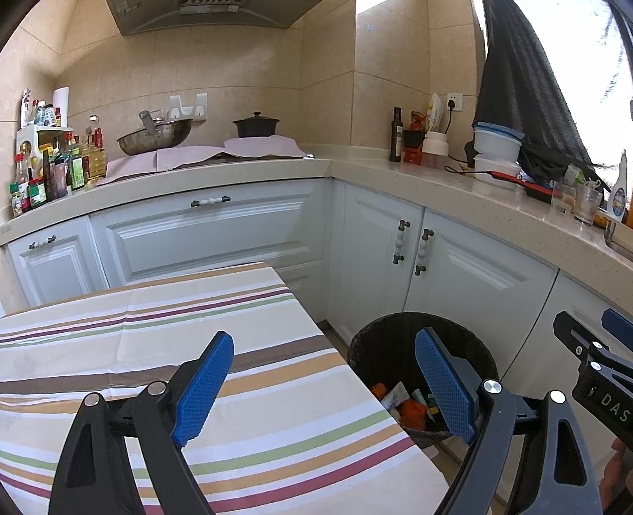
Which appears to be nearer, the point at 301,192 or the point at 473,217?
the point at 473,217

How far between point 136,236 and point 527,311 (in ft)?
3.219

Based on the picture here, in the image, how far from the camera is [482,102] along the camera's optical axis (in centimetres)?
76.8

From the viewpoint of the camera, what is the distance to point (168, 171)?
605 mm

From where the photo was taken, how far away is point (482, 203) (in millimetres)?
395

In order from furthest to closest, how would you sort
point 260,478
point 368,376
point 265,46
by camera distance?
1. point 265,46
2. point 368,376
3. point 260,478

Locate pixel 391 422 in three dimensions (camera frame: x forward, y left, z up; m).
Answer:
(0.213, -0.074, -0.164)

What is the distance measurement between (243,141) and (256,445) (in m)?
0.895

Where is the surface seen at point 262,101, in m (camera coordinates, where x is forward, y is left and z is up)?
(1.120, 0.279, 0.790)

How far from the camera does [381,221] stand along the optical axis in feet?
2.311

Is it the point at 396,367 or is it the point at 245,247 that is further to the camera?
the point at 245,247

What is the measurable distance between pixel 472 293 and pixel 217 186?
2.346ft

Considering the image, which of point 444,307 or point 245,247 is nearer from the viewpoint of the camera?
point 444,307

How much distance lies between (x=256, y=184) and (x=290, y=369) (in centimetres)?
60.7

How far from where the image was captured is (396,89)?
0.891m

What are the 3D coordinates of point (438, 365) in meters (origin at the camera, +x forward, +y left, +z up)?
(0.086, -0.047, -0.042)

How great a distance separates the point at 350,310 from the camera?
0.938m

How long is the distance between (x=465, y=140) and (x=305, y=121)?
0.772 metres

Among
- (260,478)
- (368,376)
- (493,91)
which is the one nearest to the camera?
(260,478)

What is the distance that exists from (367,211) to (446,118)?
676 millimetres

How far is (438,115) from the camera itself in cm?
91.6

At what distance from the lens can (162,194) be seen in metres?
0.615

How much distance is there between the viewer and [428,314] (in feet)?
1.563
